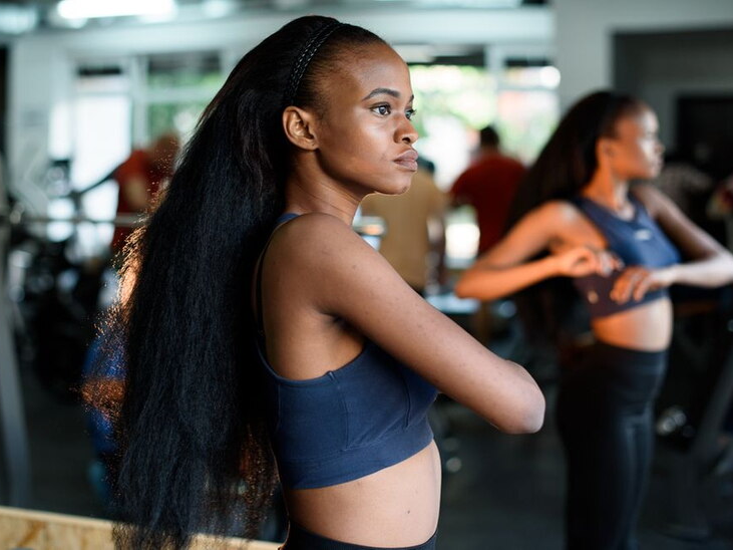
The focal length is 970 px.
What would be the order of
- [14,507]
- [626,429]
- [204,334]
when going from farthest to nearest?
[14,507], [626,429], [204,334]

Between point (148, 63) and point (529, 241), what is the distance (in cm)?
1201

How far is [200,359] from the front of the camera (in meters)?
1.21

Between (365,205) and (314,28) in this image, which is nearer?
(314,28)

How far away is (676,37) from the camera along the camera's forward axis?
26.5ft

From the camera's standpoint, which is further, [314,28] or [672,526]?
[672,526]

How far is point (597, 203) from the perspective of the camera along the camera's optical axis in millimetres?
2685

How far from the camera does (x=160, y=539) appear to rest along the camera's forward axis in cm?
124

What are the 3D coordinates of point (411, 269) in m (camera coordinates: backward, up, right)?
(-5.77, 0.03, 0.27)

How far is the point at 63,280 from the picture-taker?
700cm

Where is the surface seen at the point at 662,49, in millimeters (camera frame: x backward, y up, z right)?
(-8348, 1939, 2548)

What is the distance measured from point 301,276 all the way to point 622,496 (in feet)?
5.42

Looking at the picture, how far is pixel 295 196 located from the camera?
1240 millimetres

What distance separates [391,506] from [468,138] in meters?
11.8

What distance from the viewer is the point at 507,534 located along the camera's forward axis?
12.4 ft

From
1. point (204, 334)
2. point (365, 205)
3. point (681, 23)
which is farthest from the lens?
point (681, 23)

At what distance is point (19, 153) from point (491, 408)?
45.5 feet

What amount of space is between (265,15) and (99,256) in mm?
6113

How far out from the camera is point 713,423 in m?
3.65

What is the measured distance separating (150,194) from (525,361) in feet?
16.4

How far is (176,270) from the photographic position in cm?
121

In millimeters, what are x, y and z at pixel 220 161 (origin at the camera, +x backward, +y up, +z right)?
(-1217, 142, -183)
